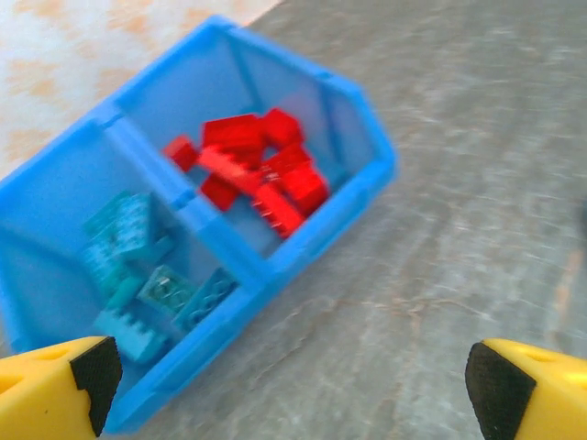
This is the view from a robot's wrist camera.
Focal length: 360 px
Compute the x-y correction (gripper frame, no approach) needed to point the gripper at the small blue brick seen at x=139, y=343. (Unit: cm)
12.8 centimeters to the left, 15.1 centimeters down
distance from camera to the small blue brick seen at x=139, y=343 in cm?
30.0 centimeters
